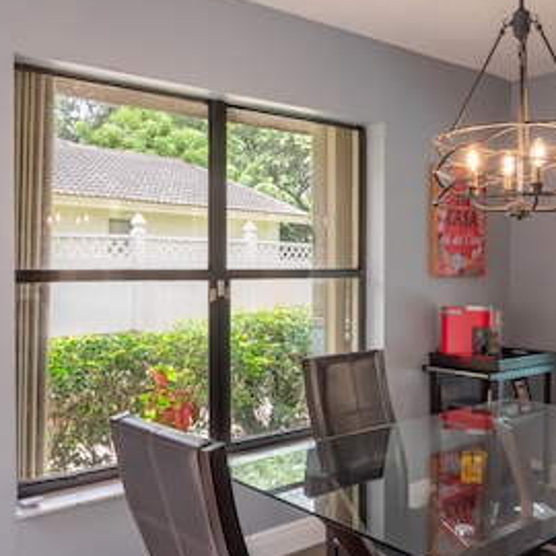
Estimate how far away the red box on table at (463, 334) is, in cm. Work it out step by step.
Edges: (440, 332), (492, 332)
Actual span: about 27.7 cm
Span in pixels = 492 - 440 = 52 px
Focal length: about 670 px
Distance from the camera = focal length * actual span / span in pixels = 670 * 27.7 / 52 = 356.9 cm
